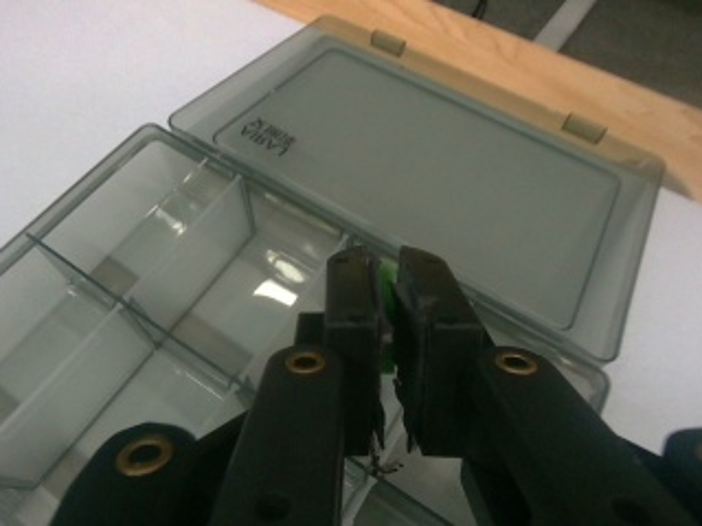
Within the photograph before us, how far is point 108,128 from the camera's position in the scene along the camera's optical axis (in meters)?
0.242

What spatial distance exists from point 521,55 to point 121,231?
0.888 feet

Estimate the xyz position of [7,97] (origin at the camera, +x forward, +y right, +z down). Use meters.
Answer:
(0.247, -0.184, -0.089)

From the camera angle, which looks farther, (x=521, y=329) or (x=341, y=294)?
(x=521, y=329)

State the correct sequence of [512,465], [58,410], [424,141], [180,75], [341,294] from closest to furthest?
[512,465]
[341,294]
[58,410]
[424,141]
[180,75]

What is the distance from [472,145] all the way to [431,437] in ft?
0.633

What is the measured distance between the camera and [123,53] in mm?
268

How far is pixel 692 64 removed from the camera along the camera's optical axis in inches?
52.02

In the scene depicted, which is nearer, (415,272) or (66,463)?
(415,272)

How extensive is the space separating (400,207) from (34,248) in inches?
5.84

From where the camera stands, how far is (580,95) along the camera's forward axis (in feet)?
0.997

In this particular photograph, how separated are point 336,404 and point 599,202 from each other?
0.214m

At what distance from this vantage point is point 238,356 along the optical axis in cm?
18.8

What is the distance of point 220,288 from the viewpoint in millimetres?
202

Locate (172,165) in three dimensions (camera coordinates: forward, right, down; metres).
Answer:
(0.206, -0.078, -0.043)

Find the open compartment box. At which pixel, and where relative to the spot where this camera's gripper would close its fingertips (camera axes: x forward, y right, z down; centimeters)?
(36, 329), offset (7.4, -13.2, 2.1)

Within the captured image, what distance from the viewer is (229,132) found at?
0.702ft

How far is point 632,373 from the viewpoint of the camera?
197mm
